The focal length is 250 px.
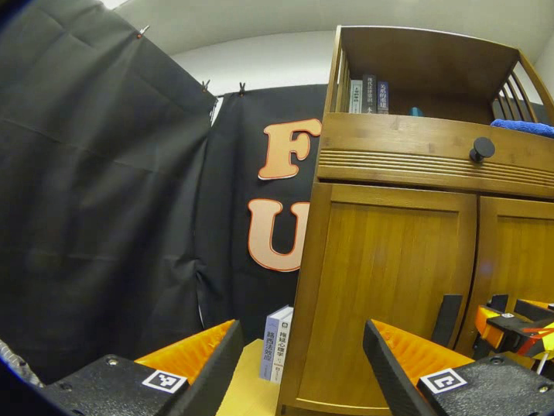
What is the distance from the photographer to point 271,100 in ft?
4.21

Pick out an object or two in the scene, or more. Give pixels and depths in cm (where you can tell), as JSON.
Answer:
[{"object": "round dark knob", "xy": [482, 149], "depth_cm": 28.4}, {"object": "wooden shoe cabinet", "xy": [423, 230], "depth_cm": 34.6}, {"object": "door handles", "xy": [449, 319], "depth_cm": 27.5}, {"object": "blue cloth", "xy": [528, 127]}]

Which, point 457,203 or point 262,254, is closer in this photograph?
point 457,203

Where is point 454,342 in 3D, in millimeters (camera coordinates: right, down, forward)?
(291, 266, 281)

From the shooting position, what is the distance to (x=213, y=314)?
1.13 m

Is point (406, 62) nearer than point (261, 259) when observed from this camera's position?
Yes

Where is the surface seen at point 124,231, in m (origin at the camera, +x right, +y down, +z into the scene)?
(-0.576, 0.101, 0.806)

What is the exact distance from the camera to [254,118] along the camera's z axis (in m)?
1.29

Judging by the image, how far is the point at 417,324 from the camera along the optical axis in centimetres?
31.8

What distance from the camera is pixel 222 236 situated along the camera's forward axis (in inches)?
47.31

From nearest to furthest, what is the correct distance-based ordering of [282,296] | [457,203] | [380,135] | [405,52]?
1. [457,203]
2. [380,135]
3. [405,52]
4. [282,296]

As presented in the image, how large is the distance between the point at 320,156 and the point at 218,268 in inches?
36.57

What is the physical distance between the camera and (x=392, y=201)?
373 mm

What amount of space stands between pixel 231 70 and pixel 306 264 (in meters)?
1.71

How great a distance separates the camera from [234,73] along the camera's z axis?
4.930ft

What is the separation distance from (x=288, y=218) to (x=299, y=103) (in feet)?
2.29

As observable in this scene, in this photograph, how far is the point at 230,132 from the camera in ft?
4.23

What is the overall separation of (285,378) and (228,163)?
1.12m
